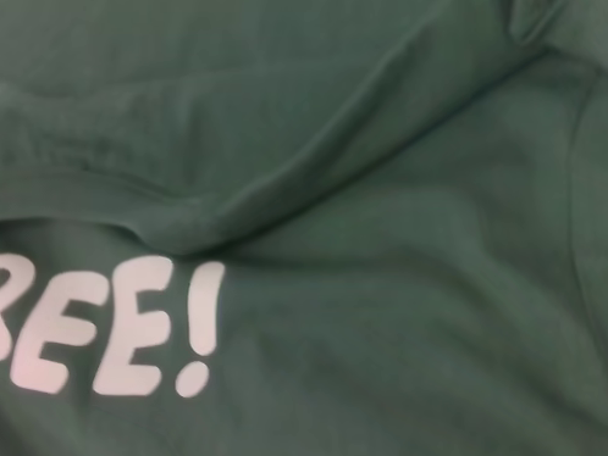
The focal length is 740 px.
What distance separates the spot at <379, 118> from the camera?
Its depth is about 9.9in.

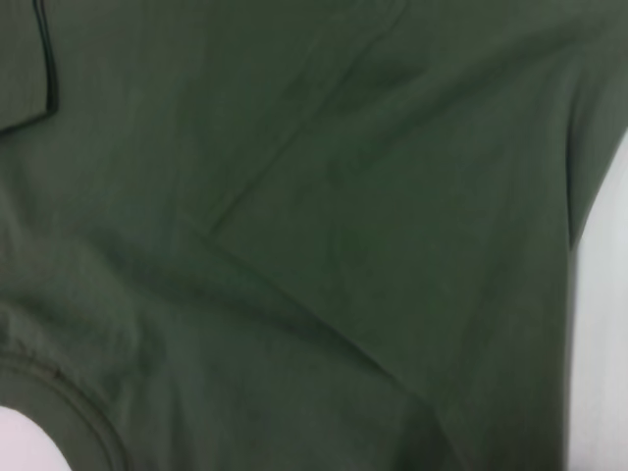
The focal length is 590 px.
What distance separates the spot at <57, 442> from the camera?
Its depth is about 11.5in.

